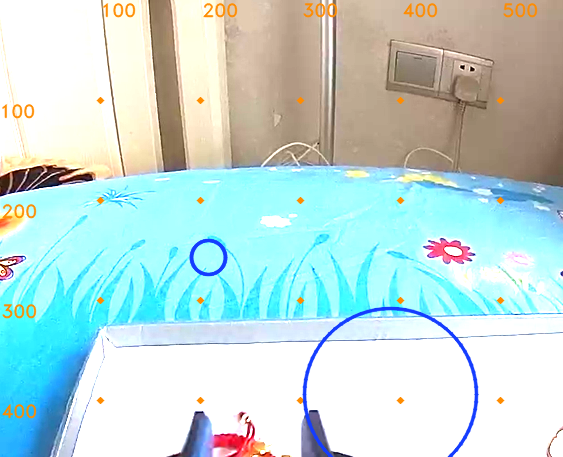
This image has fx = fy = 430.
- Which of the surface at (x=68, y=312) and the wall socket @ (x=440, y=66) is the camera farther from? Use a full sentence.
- For the surface at (x=68, y=312) versus the wall socket @ (x=440, y=66), the deeper object is the wall socket @ (x=440, y=66).
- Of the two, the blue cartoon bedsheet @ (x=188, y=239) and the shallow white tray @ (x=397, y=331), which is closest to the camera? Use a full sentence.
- Of the blue cartoon bedsheet @ (x=188, y=239) and the shallow white tray @ (x=397, y=331), the one in front from the camera's view is the shallow white tray.
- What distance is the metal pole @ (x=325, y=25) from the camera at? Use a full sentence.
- Relative to the camera, the metal pole @ (x=325, y=25) sits at a depth of 56.6 cm.
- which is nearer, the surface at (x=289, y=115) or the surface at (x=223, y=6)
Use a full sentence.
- In the comparison between the surface at (x=289, y=115) and the surface at (x=223, y=6), the closer to the camera is the surface at (x=223, y=6).
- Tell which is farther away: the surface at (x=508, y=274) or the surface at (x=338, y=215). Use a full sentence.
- Of the surface at (x=508, y=274) and the surface at (x=338, y=215), the more distant from the viewpoint is the surface at (x=338, y=215).
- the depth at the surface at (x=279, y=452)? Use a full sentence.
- From where the picture was taken, the surface at (x=279, y=452) is about 15.5 cm away.
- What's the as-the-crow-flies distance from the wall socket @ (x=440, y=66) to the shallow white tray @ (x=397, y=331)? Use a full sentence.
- As the crow flies, the wall socket @ (x=440, y=66) to the shallow white tray @ (x=397, y=331) is 59.4 cm.
